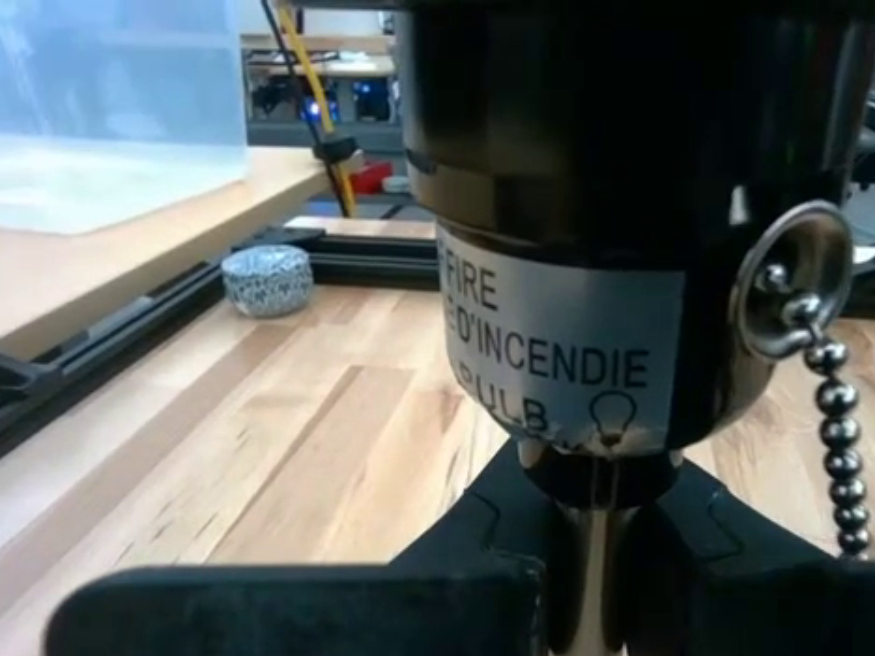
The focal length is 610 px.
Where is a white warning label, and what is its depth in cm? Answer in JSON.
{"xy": [563, 329], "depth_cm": 6.1}
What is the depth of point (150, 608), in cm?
3.5
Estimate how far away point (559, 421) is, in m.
0.065
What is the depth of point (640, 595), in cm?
7.7
